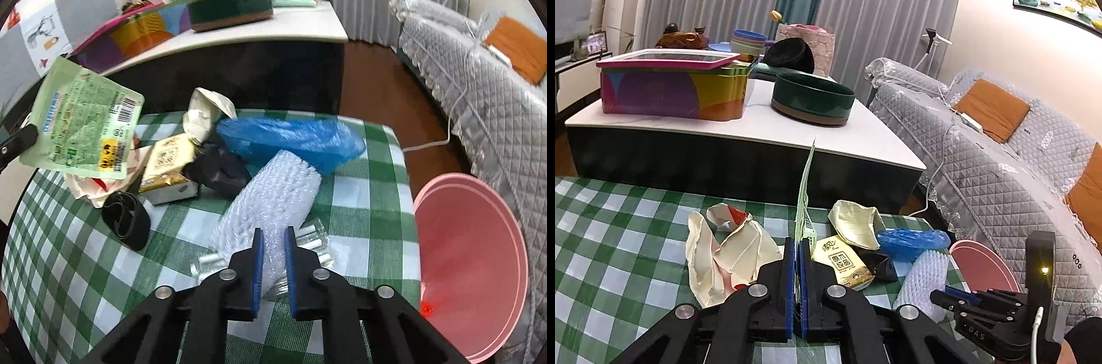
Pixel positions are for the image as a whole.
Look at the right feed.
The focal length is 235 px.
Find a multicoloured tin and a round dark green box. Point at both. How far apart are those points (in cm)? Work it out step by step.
Multicoloured tin: pixel (672, 91), depth ≈ 25.9 cm
Round dark green box: pixel (813, 100), depth ≈ 33.6 cm
Difference in the image plane ≈ 18.9 cm
Depth difference = 33.6 - 25.9 = 7.7 cm
Straight-line distance = √(difference in the image plane² + depth difference²) = √(18.9² + 7.7²) = 20.4 cm
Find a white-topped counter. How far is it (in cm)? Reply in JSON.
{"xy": [759, 109], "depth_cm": 36.7}
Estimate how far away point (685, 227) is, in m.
0.265
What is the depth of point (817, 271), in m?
0.095
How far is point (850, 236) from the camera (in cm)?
27.0
